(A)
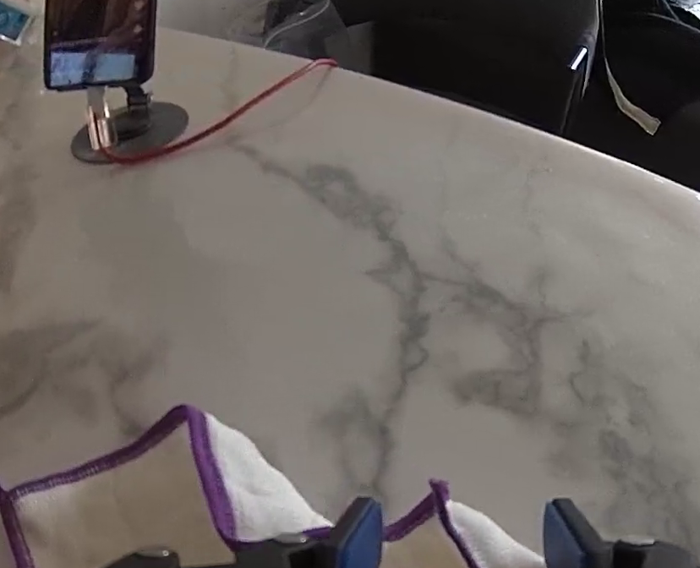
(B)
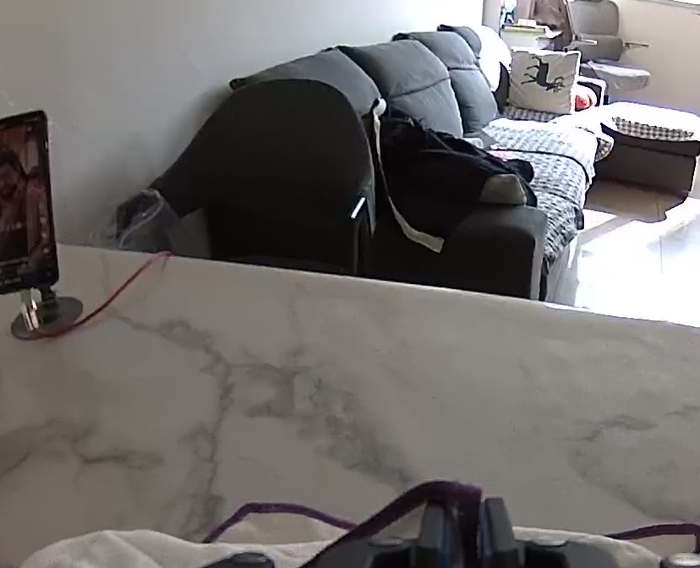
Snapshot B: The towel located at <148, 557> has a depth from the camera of 25.4 centimeters.
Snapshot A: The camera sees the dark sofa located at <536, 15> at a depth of 86.0 centimeters.
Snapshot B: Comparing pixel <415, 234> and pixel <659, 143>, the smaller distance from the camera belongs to pixel <415, 234>.
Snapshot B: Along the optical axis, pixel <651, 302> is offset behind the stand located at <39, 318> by 149.6 centimeters.
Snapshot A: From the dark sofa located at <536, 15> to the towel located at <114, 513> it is 89.2 centimeters.
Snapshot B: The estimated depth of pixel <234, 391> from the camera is 46.8 centimeters.
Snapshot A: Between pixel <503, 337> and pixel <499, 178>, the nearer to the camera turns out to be pixel <503, 337>.
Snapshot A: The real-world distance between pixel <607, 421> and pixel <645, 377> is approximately 3.2 centimeters.
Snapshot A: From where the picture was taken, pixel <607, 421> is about 21.9 centimeters away.
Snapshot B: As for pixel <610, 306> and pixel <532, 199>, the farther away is pixel <610, 306>.
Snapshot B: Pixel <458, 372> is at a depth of 47.1 centimeters.
